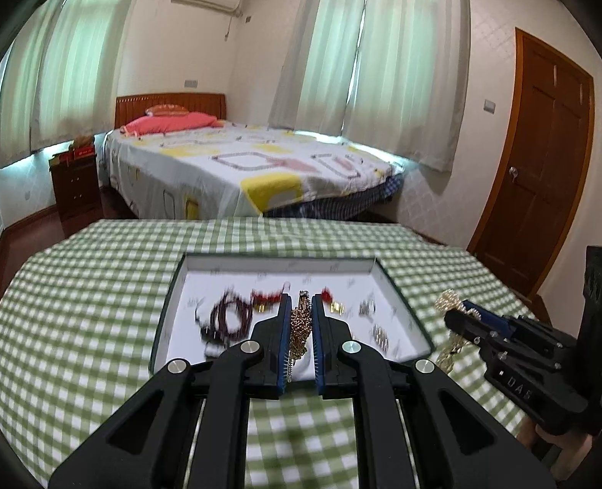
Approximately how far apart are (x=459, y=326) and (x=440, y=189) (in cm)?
169.2

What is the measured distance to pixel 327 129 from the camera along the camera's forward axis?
5.753ft

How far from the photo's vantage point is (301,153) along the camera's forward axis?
109.1 centimetres

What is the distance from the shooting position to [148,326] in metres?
0.248

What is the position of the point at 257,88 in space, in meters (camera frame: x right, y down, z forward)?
(-0.473, -1.687, 2.114)

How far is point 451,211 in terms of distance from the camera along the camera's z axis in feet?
4.905

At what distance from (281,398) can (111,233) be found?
0.502m

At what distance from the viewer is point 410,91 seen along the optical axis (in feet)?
4.185

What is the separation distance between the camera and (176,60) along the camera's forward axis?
167.4 centimetres

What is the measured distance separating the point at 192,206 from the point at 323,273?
49.7 centimetres

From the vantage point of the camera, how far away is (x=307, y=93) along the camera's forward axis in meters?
1.709

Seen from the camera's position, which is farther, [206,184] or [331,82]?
[331,82]

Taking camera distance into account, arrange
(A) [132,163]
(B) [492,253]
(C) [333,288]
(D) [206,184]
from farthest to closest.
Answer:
(B) [492,253] > (A) [132,163] > (D) [206,184] > (C) [333,288]

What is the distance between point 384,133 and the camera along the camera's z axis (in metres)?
1.515

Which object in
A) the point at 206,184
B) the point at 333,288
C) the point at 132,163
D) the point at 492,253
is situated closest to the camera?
the point at 333,288

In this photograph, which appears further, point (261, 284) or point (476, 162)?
point (476, 162)

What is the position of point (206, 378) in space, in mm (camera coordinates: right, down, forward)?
(-30, 43, 62)

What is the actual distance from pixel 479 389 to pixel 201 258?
46.9cm

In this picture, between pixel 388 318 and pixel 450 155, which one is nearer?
pixel 388 318

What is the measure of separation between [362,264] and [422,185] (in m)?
1.485

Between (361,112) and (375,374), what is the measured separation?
6.166 feet

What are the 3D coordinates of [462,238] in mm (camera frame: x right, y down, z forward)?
(1241, -48, 1503)

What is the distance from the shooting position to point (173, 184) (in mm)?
718
